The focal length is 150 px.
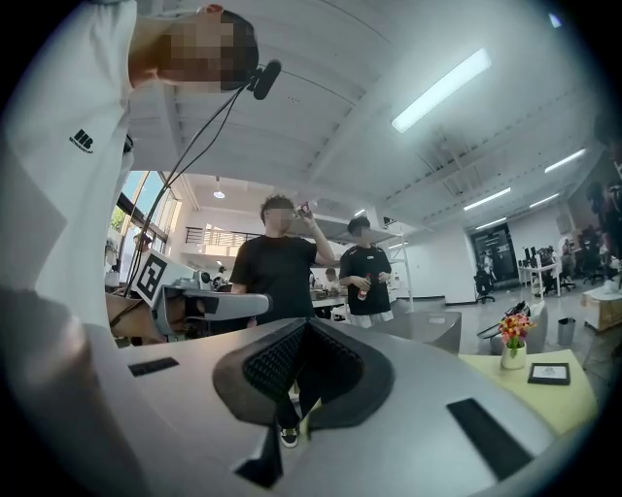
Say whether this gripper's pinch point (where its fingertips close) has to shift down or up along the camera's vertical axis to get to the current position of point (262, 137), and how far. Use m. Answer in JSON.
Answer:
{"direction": "up", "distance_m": 1.511}

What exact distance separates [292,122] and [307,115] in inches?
8.41

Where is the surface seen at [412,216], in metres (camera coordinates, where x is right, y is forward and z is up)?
(3.072, 3.784, 0.794)

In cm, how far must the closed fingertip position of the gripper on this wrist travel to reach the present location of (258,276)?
79.7

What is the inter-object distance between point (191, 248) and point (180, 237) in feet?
2.84

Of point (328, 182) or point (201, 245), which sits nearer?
point (328, 182)

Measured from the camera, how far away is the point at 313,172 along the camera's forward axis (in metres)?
2.14

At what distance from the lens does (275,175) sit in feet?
7.25

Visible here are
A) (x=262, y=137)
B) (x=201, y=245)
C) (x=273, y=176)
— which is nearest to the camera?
(x=262, y=137)

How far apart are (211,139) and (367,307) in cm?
283.1

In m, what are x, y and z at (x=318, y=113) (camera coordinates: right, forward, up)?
(0.109, 1.387, 1.546)

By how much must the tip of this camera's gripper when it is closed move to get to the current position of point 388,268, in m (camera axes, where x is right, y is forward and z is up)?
(0.837, 1.307, -0.207)

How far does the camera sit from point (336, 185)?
8.623 feet

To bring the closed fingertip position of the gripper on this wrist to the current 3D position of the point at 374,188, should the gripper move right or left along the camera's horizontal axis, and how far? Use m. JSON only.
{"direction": "right", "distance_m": 1.395}

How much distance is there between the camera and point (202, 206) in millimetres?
7220

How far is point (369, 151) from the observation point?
1.93m

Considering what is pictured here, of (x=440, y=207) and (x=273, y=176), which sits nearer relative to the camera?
(x=273, y=176)

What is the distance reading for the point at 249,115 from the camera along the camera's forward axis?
135.7 centimetres

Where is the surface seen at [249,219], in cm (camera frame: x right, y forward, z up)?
(-348.0, 811.5, 138.9)

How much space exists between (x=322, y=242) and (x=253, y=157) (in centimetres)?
194.5

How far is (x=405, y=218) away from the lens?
360.0cm

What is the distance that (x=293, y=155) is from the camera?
6.739 feet

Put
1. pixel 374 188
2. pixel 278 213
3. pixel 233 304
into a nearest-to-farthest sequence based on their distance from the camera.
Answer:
pixel 233 304, pixel 278 213, pixel 374 188

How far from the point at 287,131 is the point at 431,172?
2.67 metres

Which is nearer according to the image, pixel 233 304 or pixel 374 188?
pixel 233 304

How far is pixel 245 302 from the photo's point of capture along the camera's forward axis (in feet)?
0.51

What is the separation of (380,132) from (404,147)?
1.690ft
